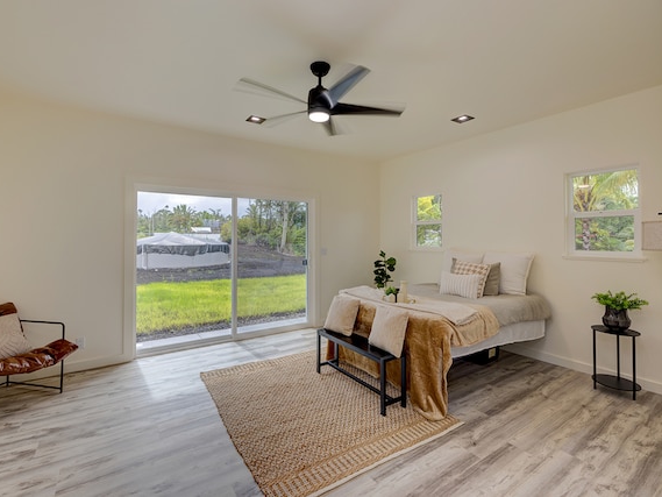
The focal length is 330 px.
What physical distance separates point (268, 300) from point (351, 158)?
2674mm

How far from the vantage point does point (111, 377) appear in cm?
320

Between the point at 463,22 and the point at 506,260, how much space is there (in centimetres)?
265

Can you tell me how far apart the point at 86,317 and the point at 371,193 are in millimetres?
4386

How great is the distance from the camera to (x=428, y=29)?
2158 mm

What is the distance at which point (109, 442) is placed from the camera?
219cm

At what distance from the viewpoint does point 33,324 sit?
3122mm

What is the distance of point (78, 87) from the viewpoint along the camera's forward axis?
284cm

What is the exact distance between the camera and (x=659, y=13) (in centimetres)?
203

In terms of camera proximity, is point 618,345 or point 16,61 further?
point 618,345

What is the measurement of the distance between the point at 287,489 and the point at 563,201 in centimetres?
375

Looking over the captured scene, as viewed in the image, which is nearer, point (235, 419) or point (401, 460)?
point (401, 460)

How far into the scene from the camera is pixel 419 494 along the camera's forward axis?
180 centimetres

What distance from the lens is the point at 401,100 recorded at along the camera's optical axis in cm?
323

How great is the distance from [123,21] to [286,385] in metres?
3.04

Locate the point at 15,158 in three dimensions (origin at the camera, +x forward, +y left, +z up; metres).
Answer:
(3.03, 3.01, 0.86)

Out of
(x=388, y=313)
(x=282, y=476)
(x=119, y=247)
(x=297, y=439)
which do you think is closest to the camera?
(x=282, y=476)

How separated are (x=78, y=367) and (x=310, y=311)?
2915mm

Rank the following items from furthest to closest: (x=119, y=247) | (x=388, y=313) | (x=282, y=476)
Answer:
(x=119, y=247), (x=388, y=313), (x=282, y=476)

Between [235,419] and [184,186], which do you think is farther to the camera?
[184,186]

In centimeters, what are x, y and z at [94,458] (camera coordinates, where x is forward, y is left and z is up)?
(203, 150, -133)

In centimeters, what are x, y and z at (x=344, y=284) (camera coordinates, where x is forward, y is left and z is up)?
(541, -22, -59)

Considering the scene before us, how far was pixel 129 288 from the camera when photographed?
3622mm
